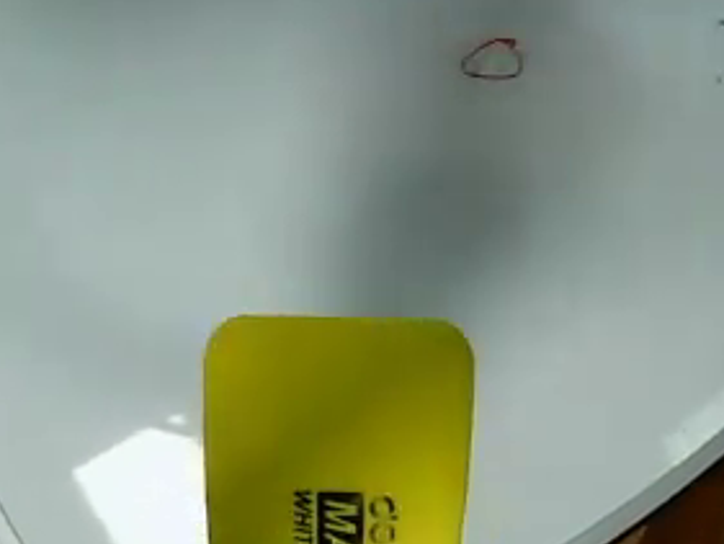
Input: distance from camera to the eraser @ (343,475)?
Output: 8.4 centimetres
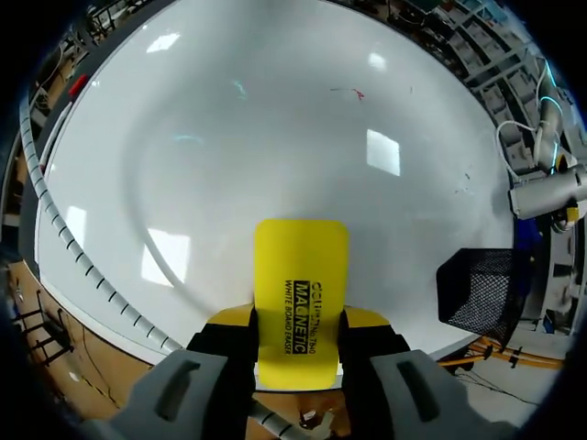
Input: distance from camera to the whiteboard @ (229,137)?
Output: 12.3 centimetres
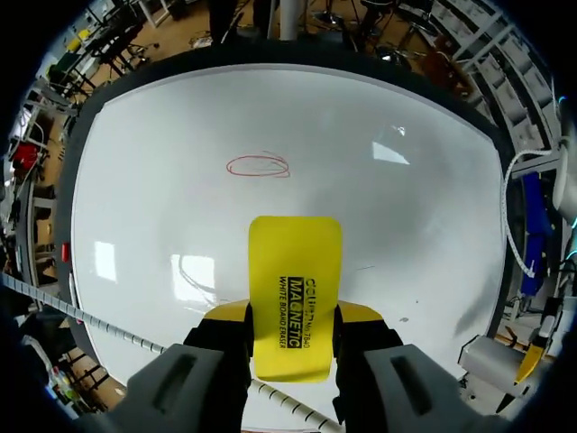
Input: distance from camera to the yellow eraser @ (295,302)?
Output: 8.6 centimetres
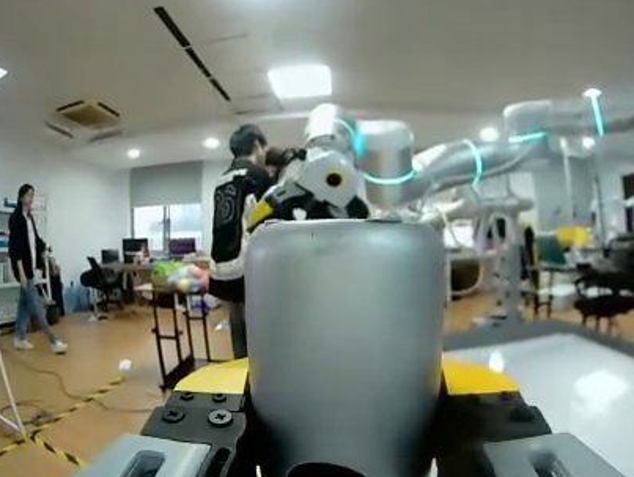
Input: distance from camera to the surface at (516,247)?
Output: 201.1 centimetres
